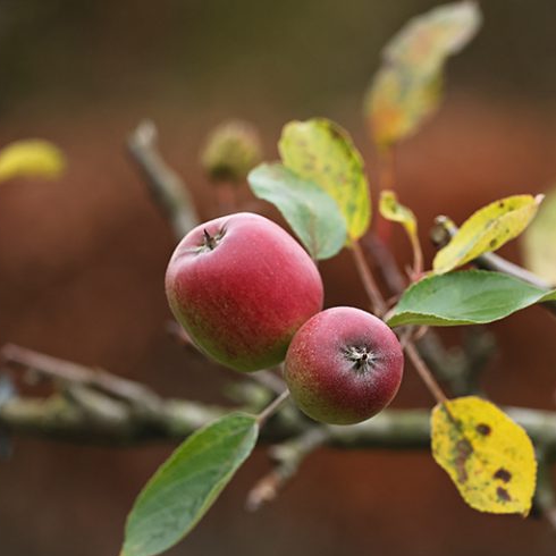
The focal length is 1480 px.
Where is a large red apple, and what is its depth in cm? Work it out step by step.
Location: (242, 289)
Endpoints: (198, 226), (285, 354)
Size in pixels = sqrt((285 - 198)**2 + (354 - 226)**2) = 155 px
Actual size ~ 5.1 cm
Depth = focal length * actual size / size in pixels = 1480 * 5.1 / 155 = 48.7 cm
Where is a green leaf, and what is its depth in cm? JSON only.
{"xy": [468, 300], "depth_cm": 50.0}
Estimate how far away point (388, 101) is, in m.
0.717
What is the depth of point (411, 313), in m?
0.486
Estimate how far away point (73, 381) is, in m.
0.713
